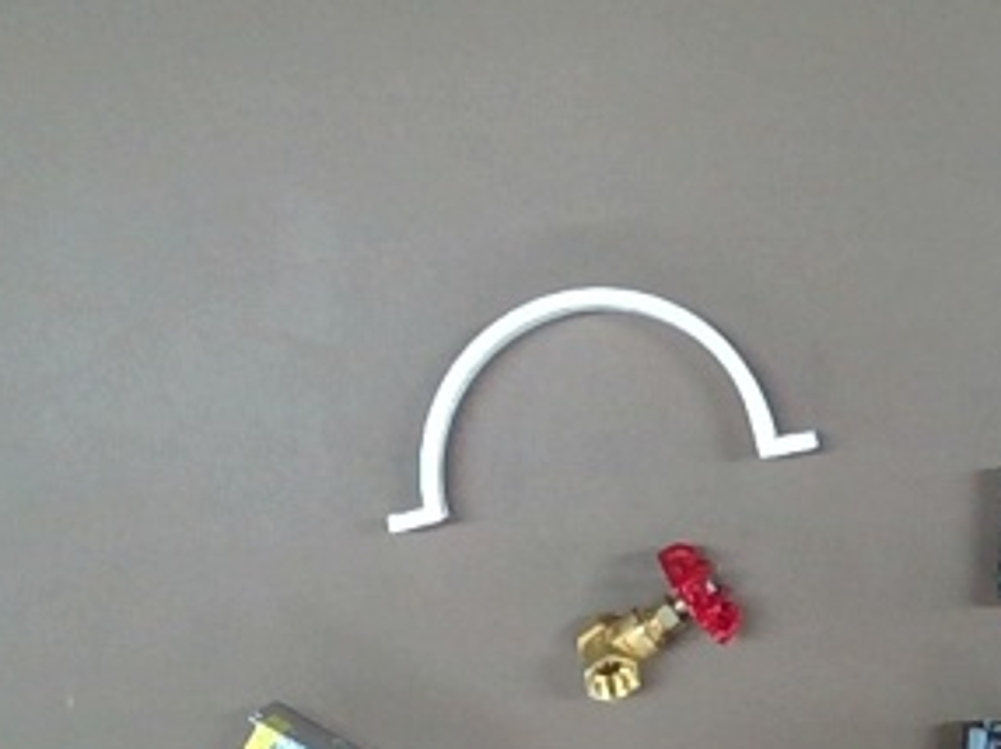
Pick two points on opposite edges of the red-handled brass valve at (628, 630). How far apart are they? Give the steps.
Physical size ≈ 7.3 cm
Endpoints: (580, 657), (718, 583)
Size in the image = √((718 - 580)² + (657 - 583)²) = 157 px
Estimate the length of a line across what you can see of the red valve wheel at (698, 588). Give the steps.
Physical size ≈ 4.8 cm
Endpoints: (671, 548), (732, 638)
Size in the image = √((732 - 671)² + (638 - 548)²) = 109 px
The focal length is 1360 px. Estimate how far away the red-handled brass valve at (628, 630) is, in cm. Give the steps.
Distance = focal length × physical size / size in the image = 1360 × 7.3 / 157 = 63.2 cm
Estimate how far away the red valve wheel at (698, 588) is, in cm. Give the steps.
Distance = focal length × physical size / size in the image = 1360 × 4.8 / 109 = 59.9 cm
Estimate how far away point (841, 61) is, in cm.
62.4
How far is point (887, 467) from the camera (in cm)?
63.4
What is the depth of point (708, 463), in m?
0.64
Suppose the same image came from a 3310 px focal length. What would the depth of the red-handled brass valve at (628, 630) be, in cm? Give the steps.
Distance = focal length × physical size / size in the image = 3310 × 7.3 / 157 = 153.9 cm
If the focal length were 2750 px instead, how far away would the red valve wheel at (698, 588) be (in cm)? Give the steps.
Distance = focal length × physical size / size in the image = 2750 × 4.8 / 109 = 121.1 cm
